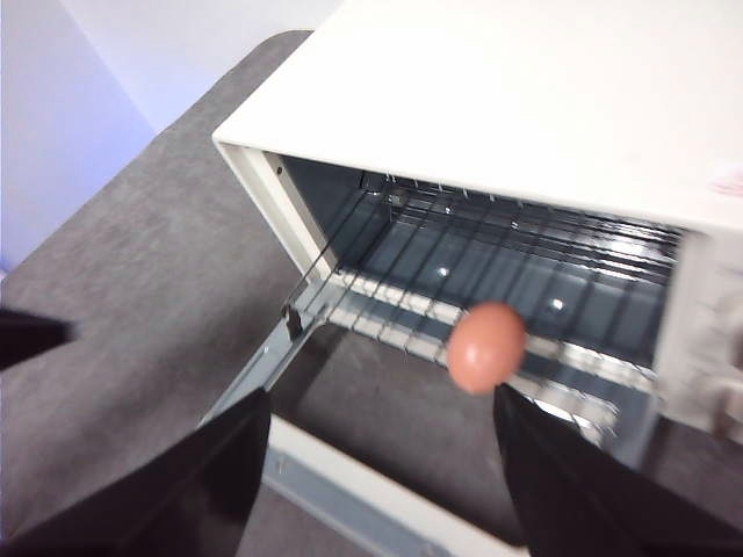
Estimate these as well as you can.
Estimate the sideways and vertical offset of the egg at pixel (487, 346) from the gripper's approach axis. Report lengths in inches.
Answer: 2.4 to the right, 3.0 down
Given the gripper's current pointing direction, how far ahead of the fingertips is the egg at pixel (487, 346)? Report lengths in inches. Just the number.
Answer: 6.6
